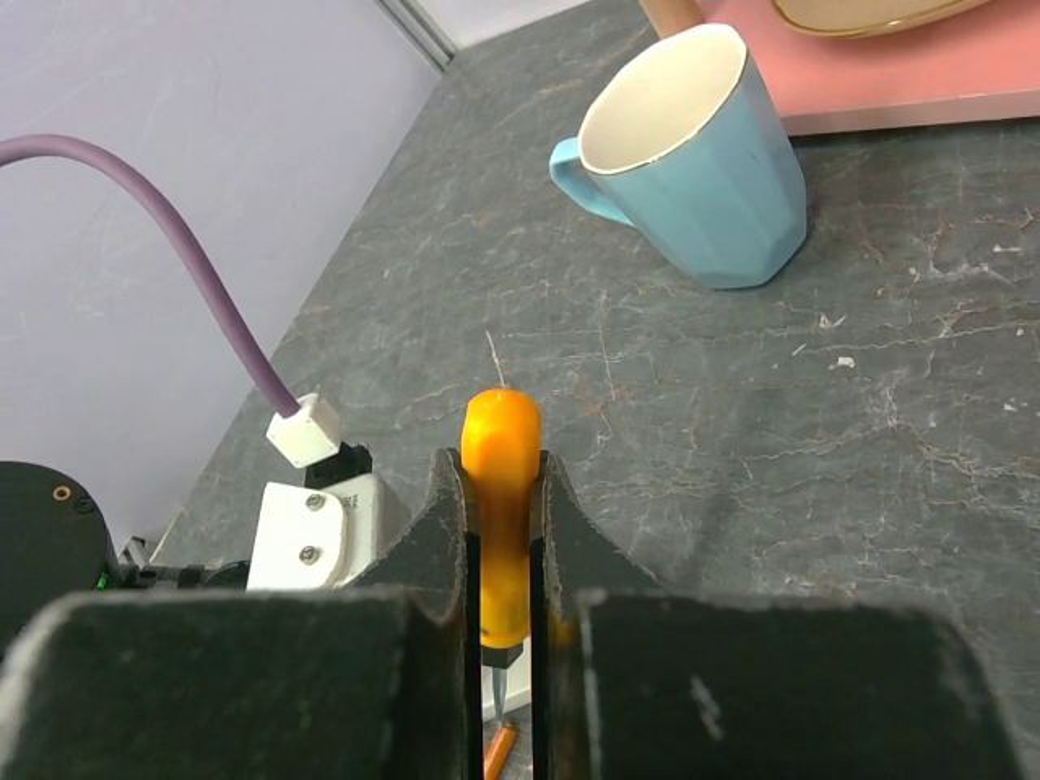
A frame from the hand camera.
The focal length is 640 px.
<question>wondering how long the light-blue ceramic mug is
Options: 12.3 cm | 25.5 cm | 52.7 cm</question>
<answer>12.3 cm</answer>
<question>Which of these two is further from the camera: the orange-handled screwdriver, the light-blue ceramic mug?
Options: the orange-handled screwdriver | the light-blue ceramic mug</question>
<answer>the light-blue ceramic mug</answer>
